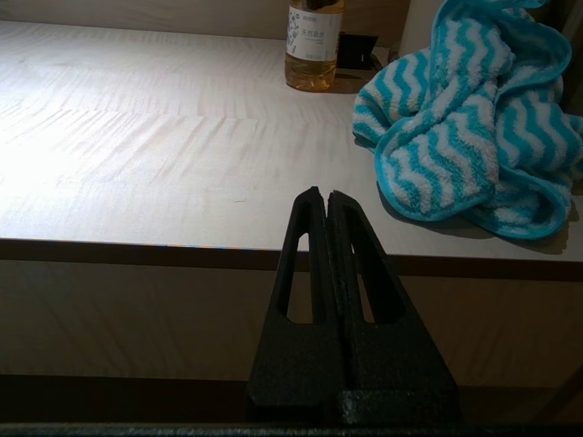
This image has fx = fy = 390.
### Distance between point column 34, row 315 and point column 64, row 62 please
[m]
Somewhere around 0.380 meters.

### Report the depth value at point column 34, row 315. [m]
0.301 meters.

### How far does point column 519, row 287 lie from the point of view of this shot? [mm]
About 290 millimeters from the camera.

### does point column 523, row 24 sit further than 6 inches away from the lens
yes

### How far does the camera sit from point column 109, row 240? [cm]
Somewhere near 26.6 centimeters.

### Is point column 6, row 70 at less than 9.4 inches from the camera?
no

